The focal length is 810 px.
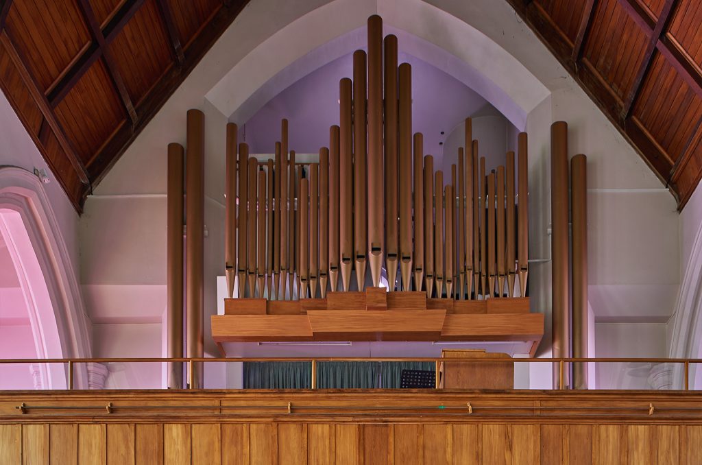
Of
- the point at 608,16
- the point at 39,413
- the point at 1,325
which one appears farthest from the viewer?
the point at 1,325

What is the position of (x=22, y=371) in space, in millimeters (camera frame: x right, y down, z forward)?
(-3589, 1516, 8844)

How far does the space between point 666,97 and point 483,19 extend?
1.96 metres

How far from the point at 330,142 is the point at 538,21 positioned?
239 centimetres

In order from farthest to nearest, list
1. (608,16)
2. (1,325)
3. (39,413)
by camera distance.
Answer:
(1,325) → (608,16) → (39,413)

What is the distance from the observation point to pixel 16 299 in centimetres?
848

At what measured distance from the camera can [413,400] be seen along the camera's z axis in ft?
17.7

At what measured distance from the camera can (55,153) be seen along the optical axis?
671cm

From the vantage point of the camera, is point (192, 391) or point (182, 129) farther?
point (182, 129)

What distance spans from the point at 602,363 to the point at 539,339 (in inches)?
29.1

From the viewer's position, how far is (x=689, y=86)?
6.41 metres

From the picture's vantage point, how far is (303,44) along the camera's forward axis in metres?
8.05

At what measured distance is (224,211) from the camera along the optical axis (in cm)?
785

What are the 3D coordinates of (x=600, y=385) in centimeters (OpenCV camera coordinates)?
(226, 138, 734)

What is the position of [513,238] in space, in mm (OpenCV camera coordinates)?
(1428, 51, 7137)

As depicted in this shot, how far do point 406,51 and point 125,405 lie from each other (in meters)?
4.84

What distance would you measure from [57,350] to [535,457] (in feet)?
13.9

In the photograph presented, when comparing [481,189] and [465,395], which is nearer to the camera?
[465,395]

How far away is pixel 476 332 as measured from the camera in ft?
22.7

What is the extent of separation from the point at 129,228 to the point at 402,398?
11.1 feet

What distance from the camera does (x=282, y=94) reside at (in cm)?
973

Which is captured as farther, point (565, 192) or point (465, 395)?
point (565, 192)

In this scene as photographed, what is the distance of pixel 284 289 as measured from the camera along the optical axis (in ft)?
23.5
